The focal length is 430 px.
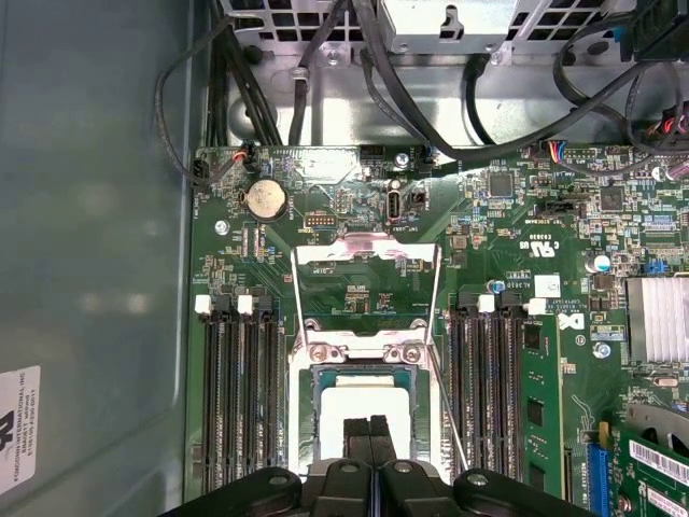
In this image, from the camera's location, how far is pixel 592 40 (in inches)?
9.27

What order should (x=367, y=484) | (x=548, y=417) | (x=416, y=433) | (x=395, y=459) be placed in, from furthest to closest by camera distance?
(x=416, y=433)
(x=548, y=417)
(x=395, y=459)
(x=367, y=484)

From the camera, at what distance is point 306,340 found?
215mm

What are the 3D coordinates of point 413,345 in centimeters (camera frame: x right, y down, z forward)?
(3.6, 4.1, 21.2)

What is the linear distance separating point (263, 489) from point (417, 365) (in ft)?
0.420

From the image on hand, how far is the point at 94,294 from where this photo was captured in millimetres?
143

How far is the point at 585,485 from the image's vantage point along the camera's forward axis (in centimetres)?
20.8

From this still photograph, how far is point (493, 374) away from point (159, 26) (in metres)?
0.227

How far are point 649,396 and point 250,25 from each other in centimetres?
28.0

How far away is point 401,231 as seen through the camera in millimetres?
222

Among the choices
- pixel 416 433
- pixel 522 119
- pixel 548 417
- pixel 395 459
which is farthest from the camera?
pixel 522 119

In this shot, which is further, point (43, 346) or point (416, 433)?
point (416, 433)

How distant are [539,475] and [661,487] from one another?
45 mm

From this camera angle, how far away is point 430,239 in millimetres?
221

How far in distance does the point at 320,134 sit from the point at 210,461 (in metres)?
0.183

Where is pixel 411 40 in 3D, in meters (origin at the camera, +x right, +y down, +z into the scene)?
(0.025, -0.079, 0.150)

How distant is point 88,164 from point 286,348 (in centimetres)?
12.1

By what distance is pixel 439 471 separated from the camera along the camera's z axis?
0.684 feet

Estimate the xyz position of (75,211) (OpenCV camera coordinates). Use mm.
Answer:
(-84, -16, 133)

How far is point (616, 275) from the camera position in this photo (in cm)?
21.9

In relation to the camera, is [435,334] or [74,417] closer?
[74,417]

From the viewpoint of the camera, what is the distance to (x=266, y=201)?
21.9cm

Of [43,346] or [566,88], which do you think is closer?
[43,346]
